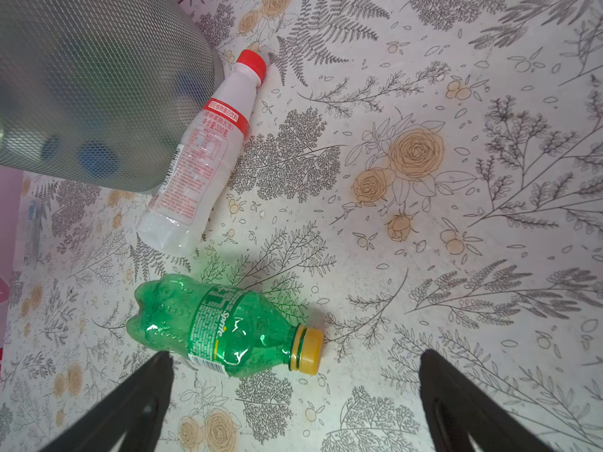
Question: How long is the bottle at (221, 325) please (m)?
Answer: 0.153

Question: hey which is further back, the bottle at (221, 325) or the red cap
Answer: red cap

